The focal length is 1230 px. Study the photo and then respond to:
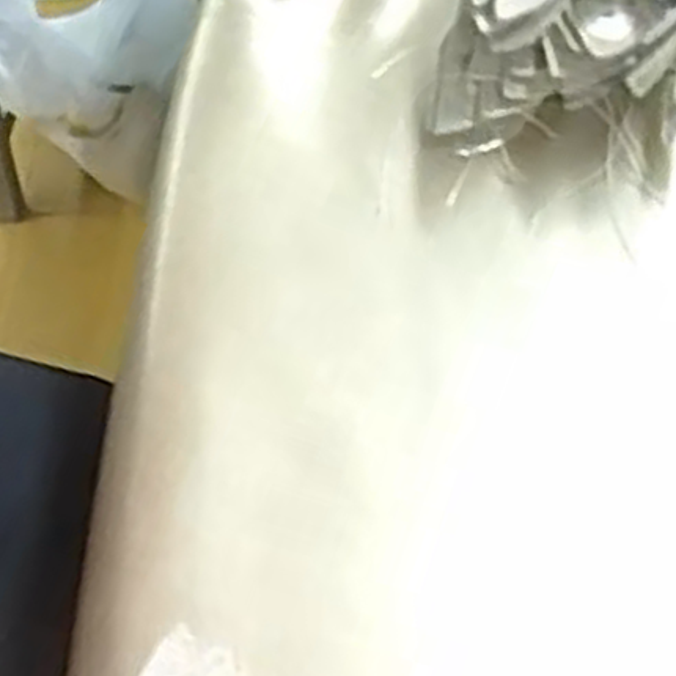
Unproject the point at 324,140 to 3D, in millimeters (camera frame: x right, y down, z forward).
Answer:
(-4, -60, 370)

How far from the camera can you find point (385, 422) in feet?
1.057

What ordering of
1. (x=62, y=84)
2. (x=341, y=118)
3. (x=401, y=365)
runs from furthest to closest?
(x=62, y=84), (x=341, y=118), (x=401, y=365)

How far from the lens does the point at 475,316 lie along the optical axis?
1.101ft

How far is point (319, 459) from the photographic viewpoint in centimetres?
31.7

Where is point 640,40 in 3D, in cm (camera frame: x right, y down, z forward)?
(8.0, -7.9, 32.1)

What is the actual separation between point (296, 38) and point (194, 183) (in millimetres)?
66

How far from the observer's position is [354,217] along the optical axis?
1.160 ft

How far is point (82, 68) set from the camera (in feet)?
1.960

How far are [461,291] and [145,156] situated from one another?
361 mm

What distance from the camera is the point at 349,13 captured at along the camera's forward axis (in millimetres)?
394

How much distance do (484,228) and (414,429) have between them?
0.210 ft

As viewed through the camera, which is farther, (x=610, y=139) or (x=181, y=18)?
(x=181, y=18)

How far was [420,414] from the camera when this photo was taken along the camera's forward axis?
0.324 meters

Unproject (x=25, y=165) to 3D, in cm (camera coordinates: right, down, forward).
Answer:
(-31.8, -17.6, 126.4)

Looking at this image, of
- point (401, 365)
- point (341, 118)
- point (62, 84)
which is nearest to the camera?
point (401, 365)

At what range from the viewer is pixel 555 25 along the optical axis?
1.086 feet

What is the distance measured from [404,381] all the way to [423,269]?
0.116 feet

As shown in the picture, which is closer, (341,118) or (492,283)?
(492,283)

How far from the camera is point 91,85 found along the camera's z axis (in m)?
0.610

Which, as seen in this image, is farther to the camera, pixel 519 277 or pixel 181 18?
pixel 181 18

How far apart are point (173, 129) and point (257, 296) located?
68 mm
